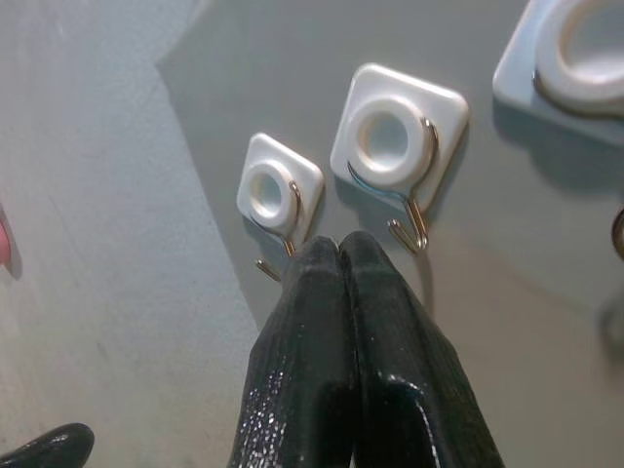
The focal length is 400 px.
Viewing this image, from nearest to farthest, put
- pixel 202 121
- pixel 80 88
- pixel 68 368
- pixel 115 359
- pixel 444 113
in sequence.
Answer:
pixel 444 113
pixel 202 121
pixel 80 88
pixel 115 359
pixel 68 368

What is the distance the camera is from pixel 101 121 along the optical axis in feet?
0.899

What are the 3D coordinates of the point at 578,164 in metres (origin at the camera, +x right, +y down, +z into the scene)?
(0.070, -0.017, 0.103)

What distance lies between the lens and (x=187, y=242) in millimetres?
235

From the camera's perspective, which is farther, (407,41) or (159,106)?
(159,106)

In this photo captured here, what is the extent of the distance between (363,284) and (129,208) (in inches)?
9.61

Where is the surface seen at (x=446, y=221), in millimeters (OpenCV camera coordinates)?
(45, -3, 130)

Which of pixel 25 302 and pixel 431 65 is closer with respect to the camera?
pixel 431 65

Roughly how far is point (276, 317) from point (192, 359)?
22.1cm

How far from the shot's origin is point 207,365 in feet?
0.834

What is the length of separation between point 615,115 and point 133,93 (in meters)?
0.238

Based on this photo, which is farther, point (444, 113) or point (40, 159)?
point (40, 159)

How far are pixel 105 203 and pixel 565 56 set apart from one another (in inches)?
11.60

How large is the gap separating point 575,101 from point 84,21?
282 mm

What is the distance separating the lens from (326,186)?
0.523ft

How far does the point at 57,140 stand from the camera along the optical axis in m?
0.327

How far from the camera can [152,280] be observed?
0.276 metres

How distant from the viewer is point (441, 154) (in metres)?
0.124

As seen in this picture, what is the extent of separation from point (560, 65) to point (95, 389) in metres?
0.460

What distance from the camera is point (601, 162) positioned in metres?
0.100

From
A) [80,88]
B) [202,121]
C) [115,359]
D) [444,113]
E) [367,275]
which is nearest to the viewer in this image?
[367,275]

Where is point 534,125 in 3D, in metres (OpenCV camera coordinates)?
(0.061, -0.028, 0.108)

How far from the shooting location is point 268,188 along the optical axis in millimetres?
174
